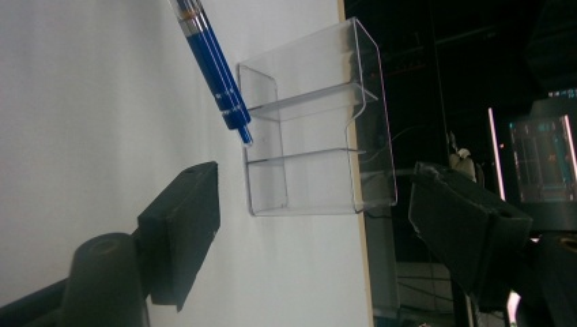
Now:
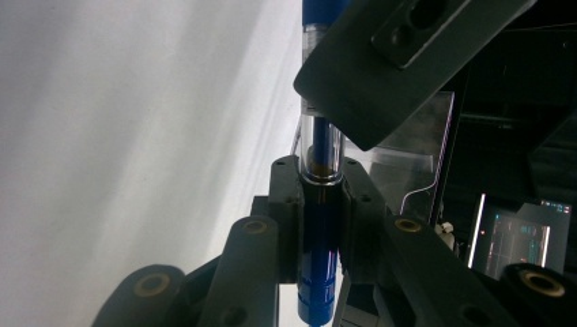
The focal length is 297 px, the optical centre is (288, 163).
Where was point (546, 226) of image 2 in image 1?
[563, 116]
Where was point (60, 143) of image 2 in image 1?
out of view
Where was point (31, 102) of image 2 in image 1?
out of view
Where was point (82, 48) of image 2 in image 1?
out of view
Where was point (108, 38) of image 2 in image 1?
out of view
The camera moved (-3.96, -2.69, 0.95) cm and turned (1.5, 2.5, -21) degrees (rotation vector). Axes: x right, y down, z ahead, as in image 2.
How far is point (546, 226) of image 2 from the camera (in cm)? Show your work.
Match in image 1: (563, 116)
Lens distortion: small
With the camera's turn undone = (563, 116) rotated by (-1.5, -2.5, 21) degrees = (537, 221)
Disparity in x = 537 - 546 = -9 px, too small to triangulate
Depth: about 170.6 cm
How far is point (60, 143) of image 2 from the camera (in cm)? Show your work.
Match in image 1: out of view, so can't triangulate
Depth: about 9.3 cm
